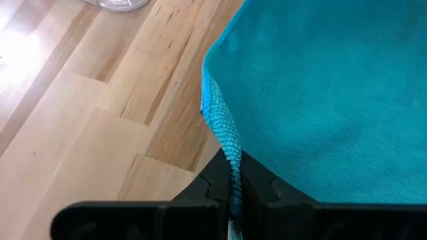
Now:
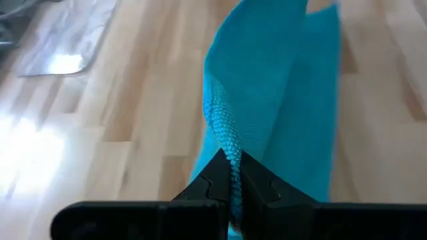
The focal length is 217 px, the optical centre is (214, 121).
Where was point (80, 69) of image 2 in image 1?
[126, 6]
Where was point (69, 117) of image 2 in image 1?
[95, 86]
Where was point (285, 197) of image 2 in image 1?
on the gripper
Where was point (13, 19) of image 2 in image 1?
out of view
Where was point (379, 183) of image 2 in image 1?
out of view
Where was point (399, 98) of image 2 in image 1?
out of view
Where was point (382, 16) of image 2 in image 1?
out of view
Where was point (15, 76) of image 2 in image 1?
out of view
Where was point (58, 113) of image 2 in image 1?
[77, 71]
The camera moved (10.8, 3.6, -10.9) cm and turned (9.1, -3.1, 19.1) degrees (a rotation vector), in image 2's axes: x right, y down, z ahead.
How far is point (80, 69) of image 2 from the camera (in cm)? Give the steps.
Same point in image 1: (126, 6)
Lens distortion: small
With the camera's turn undone = (126, 6) rotated by (-9.1, 3.1, -19.1) degrees = (119, 78)
Shift in x = 119 - 80 = 39 px
Pixels from centre = 119 - 214 = -95 px
Depth = (focal length * move right - pixels from centre * move ahead) / shift = (217 * 10.8 - (-95) * (-10.9)) / 39 = (2343.6 - 1035.5) / 39 = 1308.1 / 39 = 33.5 cm
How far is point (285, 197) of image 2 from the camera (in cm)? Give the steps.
Same point in image 1: it moves with the camera, so can't triangulate
Depth ≈ 6.0 cm
